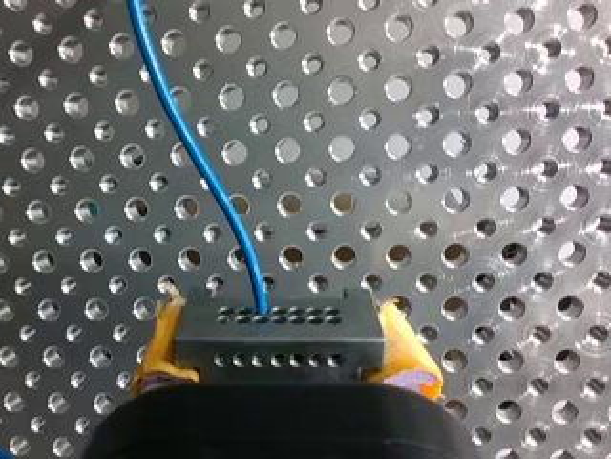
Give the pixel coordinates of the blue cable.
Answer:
[220,203]

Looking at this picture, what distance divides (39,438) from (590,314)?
0.226 metres

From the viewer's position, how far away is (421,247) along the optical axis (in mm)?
216

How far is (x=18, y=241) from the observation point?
22.8 cm

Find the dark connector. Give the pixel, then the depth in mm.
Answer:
(283,322), 118 mm

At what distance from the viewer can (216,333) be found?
0.113m

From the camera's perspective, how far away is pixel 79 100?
0.712 feet

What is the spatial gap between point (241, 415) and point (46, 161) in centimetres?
17.6

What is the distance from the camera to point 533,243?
21.3 centimetres

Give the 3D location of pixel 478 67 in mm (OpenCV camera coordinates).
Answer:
(60, -56, 206)

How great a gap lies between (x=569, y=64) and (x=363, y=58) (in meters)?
0.069

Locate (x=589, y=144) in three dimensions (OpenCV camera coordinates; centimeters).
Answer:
(9.8, -2.9, 20.8)

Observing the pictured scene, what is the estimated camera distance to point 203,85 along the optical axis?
212mm

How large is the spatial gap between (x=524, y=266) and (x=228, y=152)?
117 mm

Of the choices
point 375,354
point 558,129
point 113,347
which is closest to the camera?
point 375,354

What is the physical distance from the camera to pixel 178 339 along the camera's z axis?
0.366ft

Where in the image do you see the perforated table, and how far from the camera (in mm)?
[482, 144], 210 mm

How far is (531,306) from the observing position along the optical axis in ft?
0.712

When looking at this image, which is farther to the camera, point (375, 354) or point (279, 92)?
point (279, 92)

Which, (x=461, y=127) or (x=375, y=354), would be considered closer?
(x=375, y=354)
